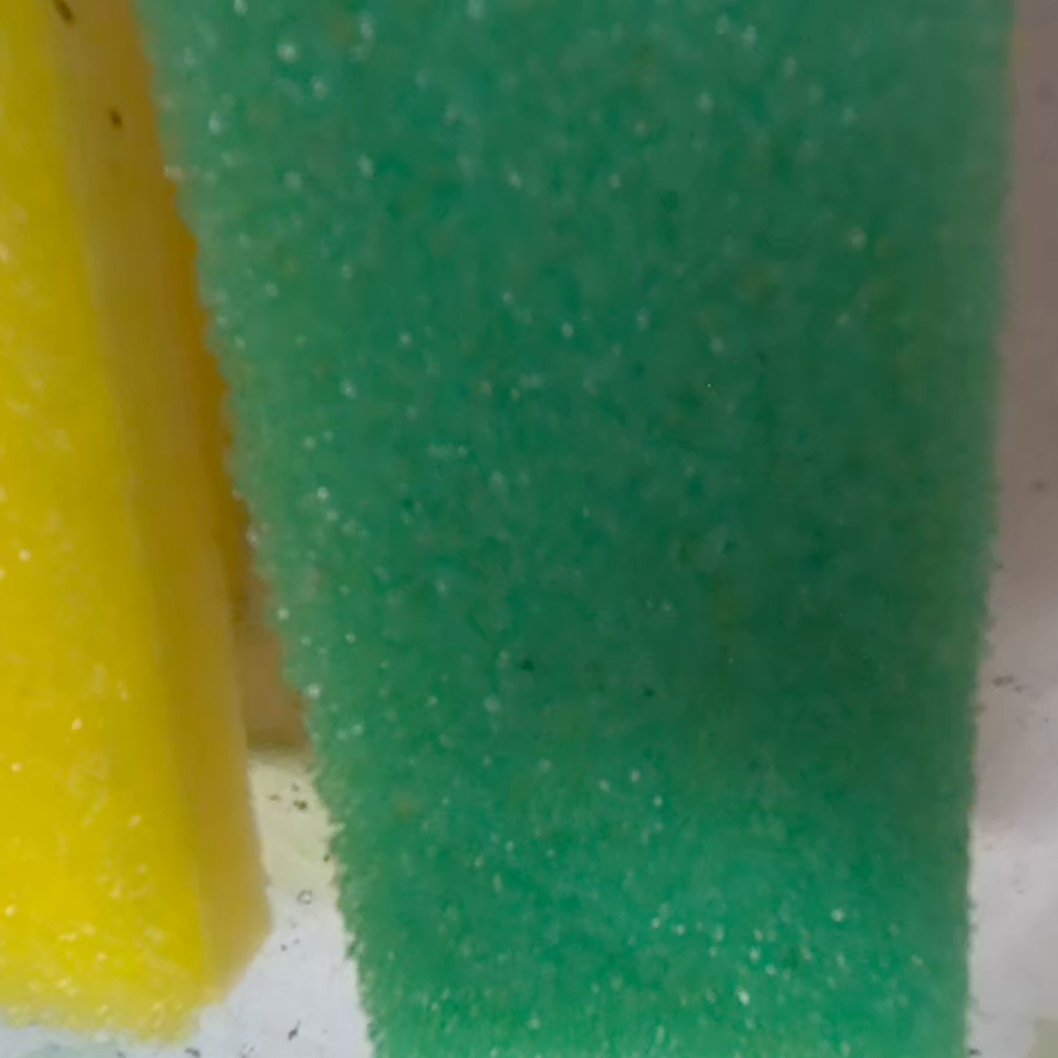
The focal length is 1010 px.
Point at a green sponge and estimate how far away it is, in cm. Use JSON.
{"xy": [583, 48], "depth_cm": 7.8}
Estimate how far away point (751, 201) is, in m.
0.08
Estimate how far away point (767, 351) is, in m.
0.08
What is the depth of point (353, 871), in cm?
10.8
